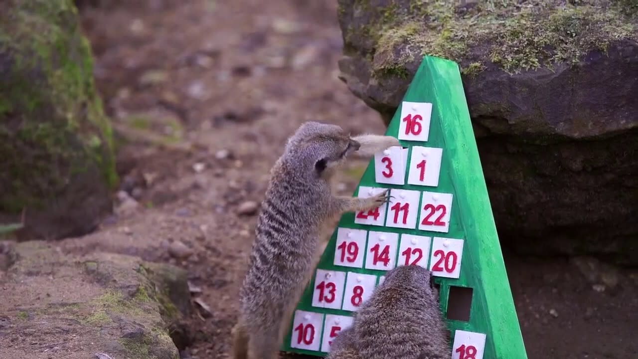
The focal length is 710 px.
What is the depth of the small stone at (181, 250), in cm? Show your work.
Edges: (167, 250), (192, 250)
Physical span ≈ 16.4 cm
Span in pixels = 192 − 167 = 25 px
Distance = focal length × physical span ÷ span in pixels = 710 × 16.4 ÷ 25 = 465.8 cm
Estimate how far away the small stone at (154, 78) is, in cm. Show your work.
Edges: (138, 79), (167, 76)
Physical span ≈ 33.7 cm
Span in pixels = √((167 − 138)² + (79 − 76)²) = 29 px
Distance = focal length × physical span ÷ span in pixels = 710 × 33.7 ÷ 29 = 825.1 cm
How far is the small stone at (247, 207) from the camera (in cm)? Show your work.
Edges: (237, 208), (258, 208)
Physical span ≈ 16.2 cm
Span in pixels = 258 − 237 = 21 px
Distance = focal length × physical span ÷ span in pixels = 710 × 16.2 ÷ 21 = 547.7 cm
